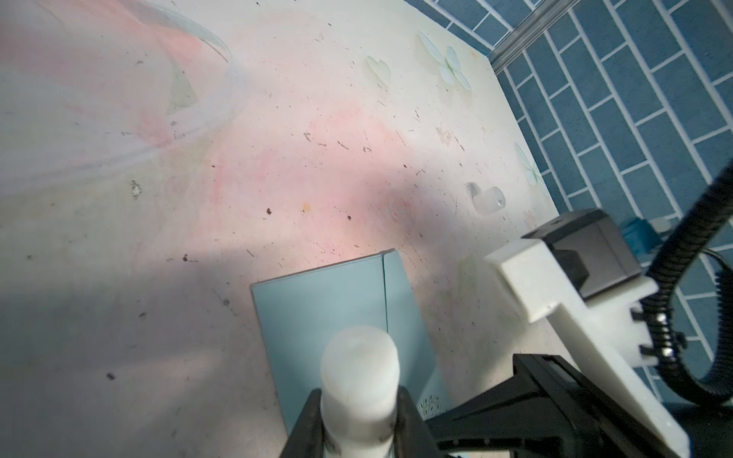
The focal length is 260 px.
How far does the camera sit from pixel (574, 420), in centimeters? ~11.0 cm.
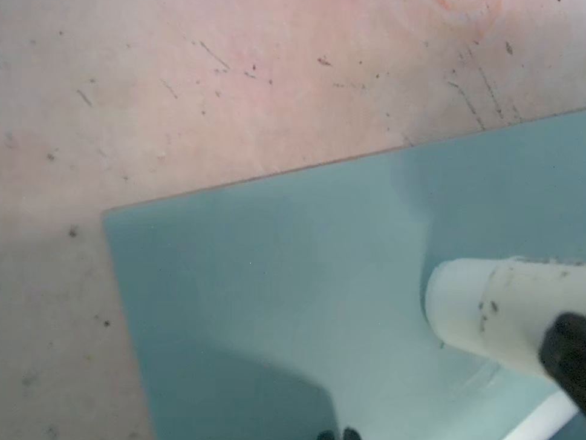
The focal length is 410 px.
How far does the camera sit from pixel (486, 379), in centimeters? ~11.7 cm.
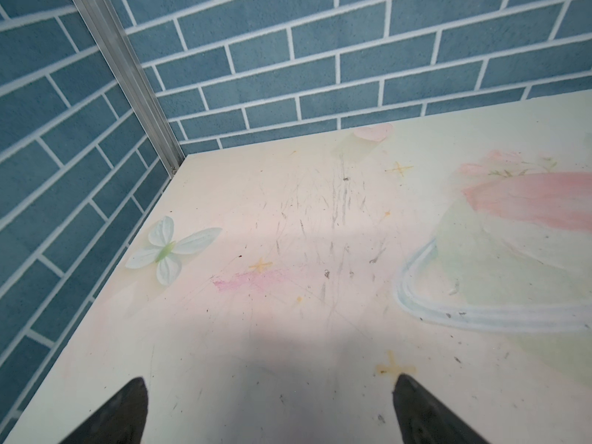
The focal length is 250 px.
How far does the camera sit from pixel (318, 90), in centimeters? ~41.2 cm.
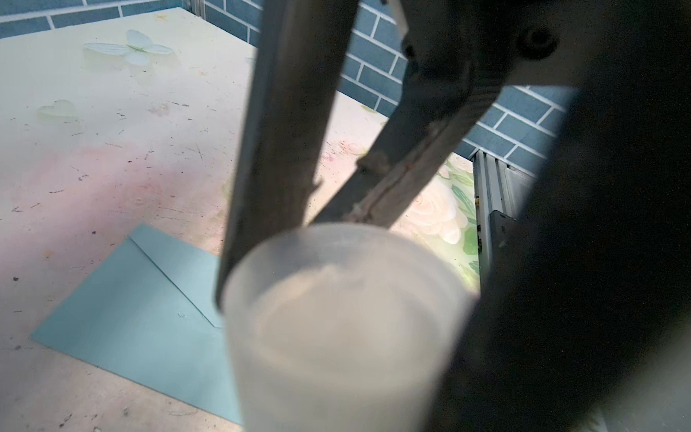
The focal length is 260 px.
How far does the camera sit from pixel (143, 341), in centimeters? ~18.2 cm.
